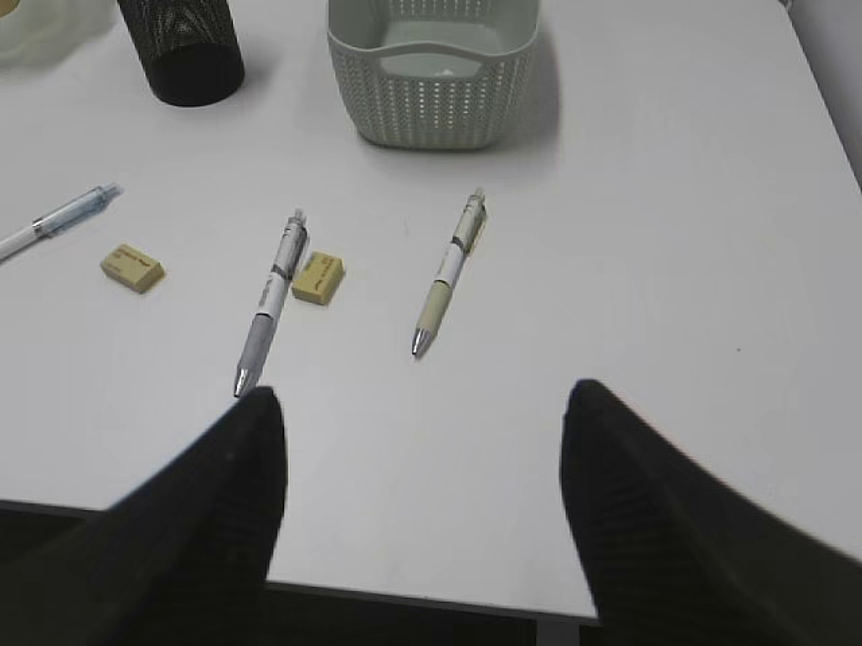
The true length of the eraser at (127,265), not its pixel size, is 1.4 in.
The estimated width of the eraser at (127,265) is 0.9 in.
